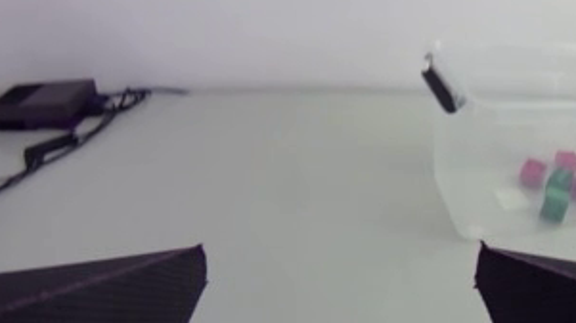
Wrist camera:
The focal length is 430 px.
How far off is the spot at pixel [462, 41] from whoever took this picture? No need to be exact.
Close to 72 centimetres.

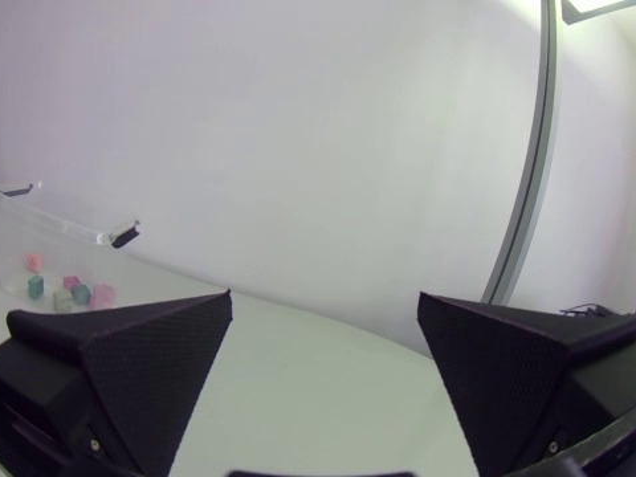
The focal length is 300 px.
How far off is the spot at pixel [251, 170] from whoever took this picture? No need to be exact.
Close to 72 centimetres.

